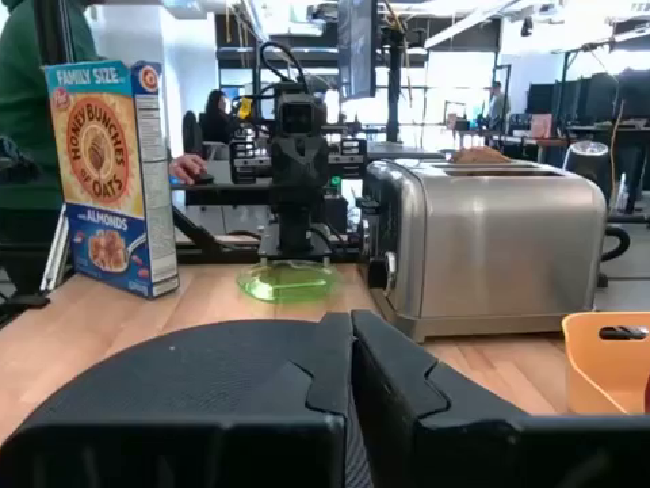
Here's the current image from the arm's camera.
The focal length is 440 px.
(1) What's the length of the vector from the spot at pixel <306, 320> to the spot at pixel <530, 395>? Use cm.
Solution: 26.0
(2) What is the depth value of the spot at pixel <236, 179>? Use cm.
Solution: 60.5
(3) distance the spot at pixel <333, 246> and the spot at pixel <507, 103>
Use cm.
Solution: 498.9
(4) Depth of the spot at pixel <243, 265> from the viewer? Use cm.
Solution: 75.9
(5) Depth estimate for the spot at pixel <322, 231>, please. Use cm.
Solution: 78.8
